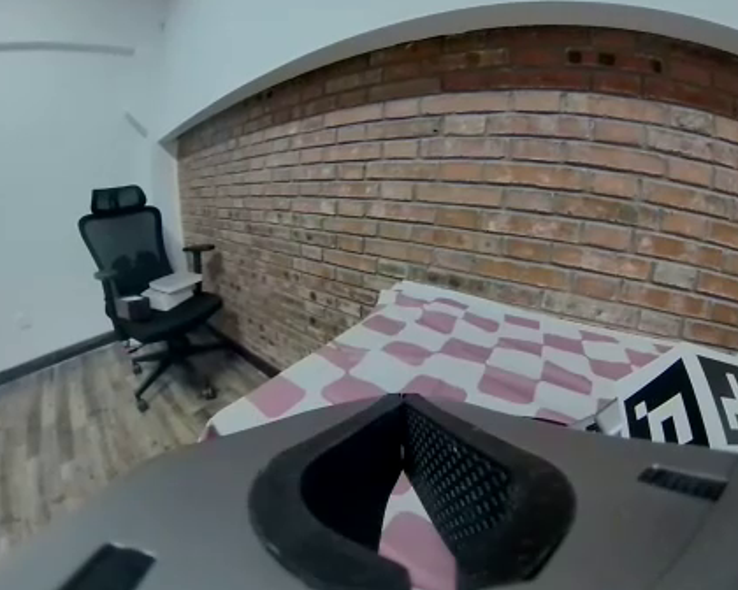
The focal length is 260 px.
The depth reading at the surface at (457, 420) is 8.6 centimetres.
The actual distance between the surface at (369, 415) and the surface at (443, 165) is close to 67.8 centimetres.
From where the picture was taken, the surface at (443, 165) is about 62.2 centimetres away.
